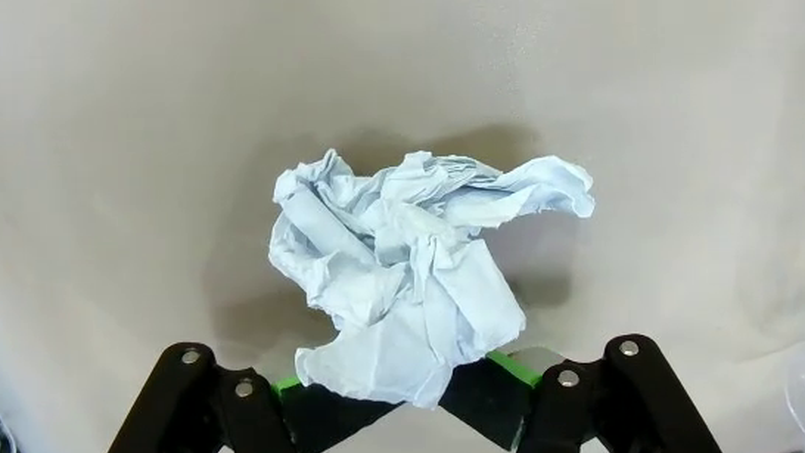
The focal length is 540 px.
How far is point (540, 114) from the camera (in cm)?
11.9
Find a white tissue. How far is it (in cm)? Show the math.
Position in the image: (382, 250)
Opposite edges: (425, 406), (434, 157)
Size in the image = √((434 - 425)² + (406 - 157)²) = 249 px
Physical size ≈ 5.3 cm
Depth = focal length × physical size / size in the image = 540 × 5.3 / 249 = 11.5 cm
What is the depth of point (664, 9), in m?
0.11
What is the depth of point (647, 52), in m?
0.12
